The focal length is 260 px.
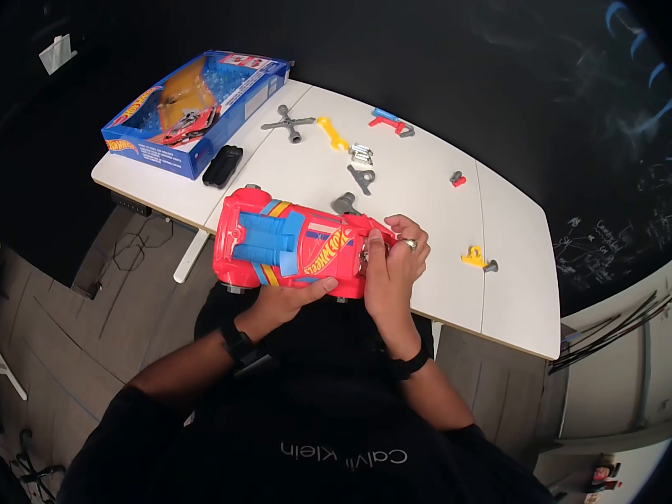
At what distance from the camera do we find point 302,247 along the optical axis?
28.1cm

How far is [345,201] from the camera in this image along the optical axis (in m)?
0.484

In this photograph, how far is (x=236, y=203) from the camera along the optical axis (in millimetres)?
260

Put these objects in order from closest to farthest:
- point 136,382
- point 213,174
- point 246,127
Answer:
point 136,382 → point 213,174 → point 246,127

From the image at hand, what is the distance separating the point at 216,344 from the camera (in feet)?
0.986

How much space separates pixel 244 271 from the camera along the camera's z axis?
10.27 inches

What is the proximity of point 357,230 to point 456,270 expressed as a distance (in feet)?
1.095

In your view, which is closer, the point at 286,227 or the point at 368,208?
the point at 286,227

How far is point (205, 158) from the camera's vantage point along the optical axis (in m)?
0.462

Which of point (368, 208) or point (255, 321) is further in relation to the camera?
point (368, 208)

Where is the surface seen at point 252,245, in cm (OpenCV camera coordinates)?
(-9.3, -0.8, 27.9)

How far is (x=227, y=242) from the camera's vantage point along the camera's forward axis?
255 mm

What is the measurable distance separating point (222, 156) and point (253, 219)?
29.8 cm

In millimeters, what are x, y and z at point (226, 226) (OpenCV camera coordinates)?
(-115, -28, 254)

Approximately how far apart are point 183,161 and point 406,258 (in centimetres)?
43.5

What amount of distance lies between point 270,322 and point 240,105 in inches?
19.12

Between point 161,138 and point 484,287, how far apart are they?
76.5 centimetres

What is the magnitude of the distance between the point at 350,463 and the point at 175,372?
0.785 ft

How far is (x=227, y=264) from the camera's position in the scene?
0.834ft

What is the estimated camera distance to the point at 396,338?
11.91 inches

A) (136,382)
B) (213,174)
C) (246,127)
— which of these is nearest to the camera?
(136,382)

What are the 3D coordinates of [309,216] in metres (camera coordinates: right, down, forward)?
(-0.029, -0.040, 0.285)

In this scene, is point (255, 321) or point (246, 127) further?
point (246, 127)
